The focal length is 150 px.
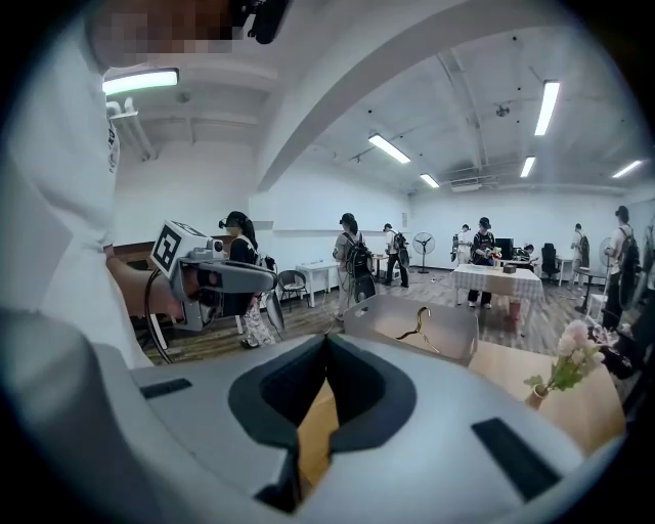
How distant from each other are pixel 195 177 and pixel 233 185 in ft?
2.179

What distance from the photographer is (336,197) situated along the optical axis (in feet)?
11.571

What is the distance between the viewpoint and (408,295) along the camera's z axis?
3.118 meters

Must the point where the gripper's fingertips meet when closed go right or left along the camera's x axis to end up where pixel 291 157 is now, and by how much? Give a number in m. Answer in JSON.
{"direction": "left", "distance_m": 0.371}

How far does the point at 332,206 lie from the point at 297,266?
5.288 feet

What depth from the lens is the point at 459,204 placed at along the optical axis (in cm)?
421.4

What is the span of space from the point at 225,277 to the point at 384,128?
348.9 centimetres

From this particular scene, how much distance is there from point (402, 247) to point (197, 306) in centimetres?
413.5

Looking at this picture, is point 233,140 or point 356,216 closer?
point 233,140

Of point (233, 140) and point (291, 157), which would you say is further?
point (233, 140)

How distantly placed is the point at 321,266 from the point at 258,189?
1.834m

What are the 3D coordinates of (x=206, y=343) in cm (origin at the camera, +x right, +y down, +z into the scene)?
(-160.2, 111.7, 159.1)

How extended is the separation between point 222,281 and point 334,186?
12.261ft

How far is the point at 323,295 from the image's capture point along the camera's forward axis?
11.424 ft

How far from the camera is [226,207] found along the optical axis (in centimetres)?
225.4

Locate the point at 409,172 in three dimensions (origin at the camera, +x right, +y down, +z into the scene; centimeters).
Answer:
(263.1, -275.7, 413.7)

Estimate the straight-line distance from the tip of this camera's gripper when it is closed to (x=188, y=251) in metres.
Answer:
0.214

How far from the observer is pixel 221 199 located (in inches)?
86.00

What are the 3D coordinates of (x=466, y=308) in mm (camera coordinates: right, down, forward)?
(2500, 878, 2128)

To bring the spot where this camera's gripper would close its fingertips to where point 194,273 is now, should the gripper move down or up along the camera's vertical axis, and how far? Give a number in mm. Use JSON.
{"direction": "up", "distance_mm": 33}

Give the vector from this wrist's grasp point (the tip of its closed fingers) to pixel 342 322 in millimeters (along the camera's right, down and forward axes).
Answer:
(253, 936, 2188)

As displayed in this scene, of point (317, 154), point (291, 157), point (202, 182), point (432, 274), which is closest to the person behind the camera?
point (291, 157)

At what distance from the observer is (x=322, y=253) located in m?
3.542

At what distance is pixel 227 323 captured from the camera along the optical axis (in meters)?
2.145

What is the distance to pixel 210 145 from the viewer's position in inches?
74.66

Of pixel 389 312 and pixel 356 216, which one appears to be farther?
pixel 356 216

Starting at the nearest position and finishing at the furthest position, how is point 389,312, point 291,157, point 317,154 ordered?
point 389,312, point 291,157, point 317,154
